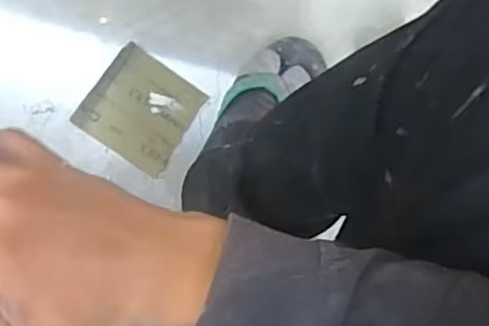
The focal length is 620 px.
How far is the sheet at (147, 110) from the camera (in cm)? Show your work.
Opposite edges: (97, 80), (182, 141)
True size ~ 12.1 cm
Apparent size = sqrt((182 - 97)**2 + (141 - 80)**2) = 105 px
Depth = focal length * true size / apparent size = 620 * 12.1 / 105 = 71.4 cm
